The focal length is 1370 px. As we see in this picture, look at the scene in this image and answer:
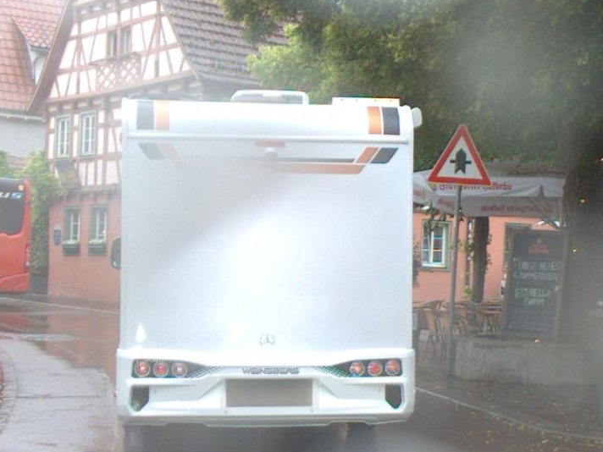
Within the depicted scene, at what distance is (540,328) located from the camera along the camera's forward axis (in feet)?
54.8

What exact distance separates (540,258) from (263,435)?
305 inches

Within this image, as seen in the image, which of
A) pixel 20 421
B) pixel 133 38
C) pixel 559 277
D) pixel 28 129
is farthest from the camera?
pixel 28 129

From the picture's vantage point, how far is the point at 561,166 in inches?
736

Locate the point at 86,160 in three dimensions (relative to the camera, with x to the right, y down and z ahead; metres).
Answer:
(-6.01, -1.74, 38.86)

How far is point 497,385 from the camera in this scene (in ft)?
52.8

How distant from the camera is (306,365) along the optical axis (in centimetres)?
998

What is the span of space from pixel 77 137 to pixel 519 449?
2996 centimetres

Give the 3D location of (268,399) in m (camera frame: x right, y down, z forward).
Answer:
(-0.24, 1.20, 9.90)

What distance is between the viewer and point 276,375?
32.5 ft

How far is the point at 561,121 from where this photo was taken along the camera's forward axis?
17.6 meters

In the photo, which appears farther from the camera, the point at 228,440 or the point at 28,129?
the point at 28,129

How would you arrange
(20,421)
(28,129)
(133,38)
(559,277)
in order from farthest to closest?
1. (28,129)
2. (133,38)
3. (559,277)
4. (20,421)

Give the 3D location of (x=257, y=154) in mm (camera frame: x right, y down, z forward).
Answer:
(-325, -495, 10060)

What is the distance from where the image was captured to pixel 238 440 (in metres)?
9.92

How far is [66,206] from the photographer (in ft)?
132

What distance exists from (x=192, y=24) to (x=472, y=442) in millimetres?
25642

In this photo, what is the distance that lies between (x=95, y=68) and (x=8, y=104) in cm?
1060

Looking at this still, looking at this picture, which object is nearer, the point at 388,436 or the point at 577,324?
the point at 388,436

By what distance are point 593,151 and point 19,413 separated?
801 centimetres

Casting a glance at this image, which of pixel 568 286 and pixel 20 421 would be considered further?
pixel 568 286

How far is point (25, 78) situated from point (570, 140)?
113 feet

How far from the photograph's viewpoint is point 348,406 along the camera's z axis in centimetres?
999
